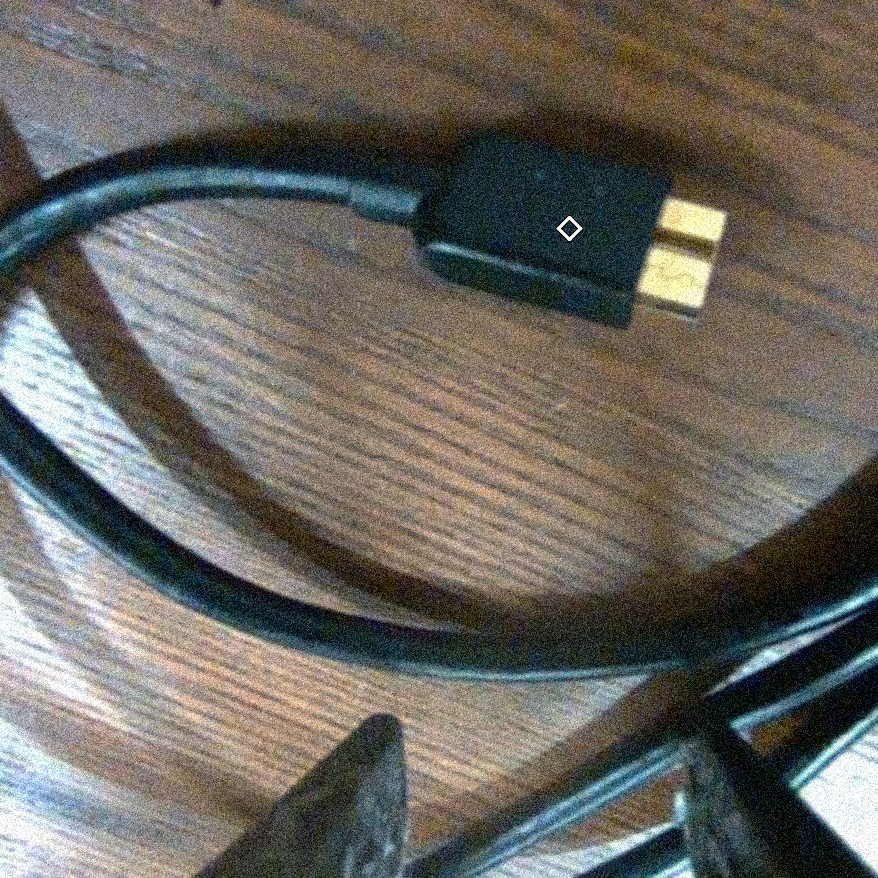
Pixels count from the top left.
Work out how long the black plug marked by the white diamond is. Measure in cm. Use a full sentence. The longest measurement of the black plug marked by the white diamond is around 2.7cm.
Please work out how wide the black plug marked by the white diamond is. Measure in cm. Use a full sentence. Width-wise, the black plug marked by the white diamond comes in at 1.4cm.
